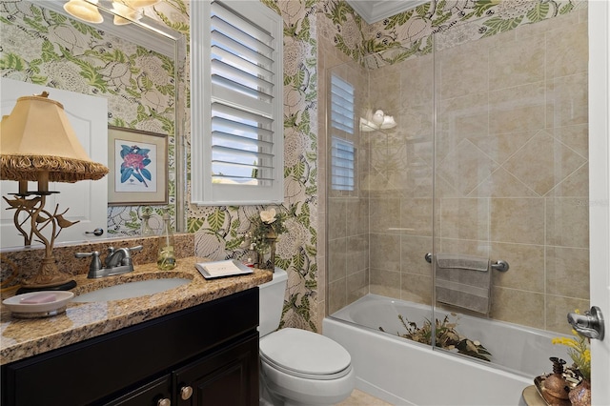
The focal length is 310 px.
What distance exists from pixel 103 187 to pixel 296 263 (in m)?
1.26

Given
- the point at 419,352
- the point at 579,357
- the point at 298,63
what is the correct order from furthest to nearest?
the point at 298,63 > the point at 419,352 > the point at 579,357

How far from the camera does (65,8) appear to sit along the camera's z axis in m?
1.20

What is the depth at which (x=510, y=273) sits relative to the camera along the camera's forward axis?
6.49 ft

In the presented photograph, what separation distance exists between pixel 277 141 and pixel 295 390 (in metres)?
1.42

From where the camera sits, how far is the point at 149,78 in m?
1.44

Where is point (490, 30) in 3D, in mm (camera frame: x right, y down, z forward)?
(1202, -1122, 2006)

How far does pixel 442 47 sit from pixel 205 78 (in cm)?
156

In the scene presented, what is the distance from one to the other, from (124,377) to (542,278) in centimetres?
218

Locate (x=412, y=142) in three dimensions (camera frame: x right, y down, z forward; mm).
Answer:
(776, -438, 2238)

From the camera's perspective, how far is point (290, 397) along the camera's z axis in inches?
55.5

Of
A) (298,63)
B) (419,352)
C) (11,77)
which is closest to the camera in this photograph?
(11,77)

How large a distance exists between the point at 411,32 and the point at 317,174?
1502 mm

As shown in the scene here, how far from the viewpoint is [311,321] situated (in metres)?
2.11

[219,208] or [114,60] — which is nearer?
[114,60]

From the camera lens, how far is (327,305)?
2186 millimetres

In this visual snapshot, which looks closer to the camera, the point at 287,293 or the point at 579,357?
the point at 579,357

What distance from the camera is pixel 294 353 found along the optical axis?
60.8 inches

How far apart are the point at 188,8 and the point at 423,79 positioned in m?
1.55

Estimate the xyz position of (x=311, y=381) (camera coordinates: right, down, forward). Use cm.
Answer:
(3, 79, 136)

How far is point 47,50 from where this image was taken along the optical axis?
1143 millimetres

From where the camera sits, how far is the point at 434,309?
204 centimetres

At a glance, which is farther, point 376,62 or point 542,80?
point 376,62
